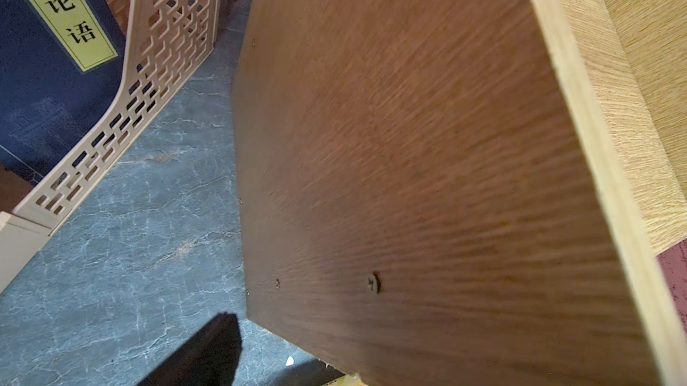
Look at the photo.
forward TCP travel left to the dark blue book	19 cm
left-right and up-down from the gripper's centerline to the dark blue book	left by 27 cm, up by 5 cm
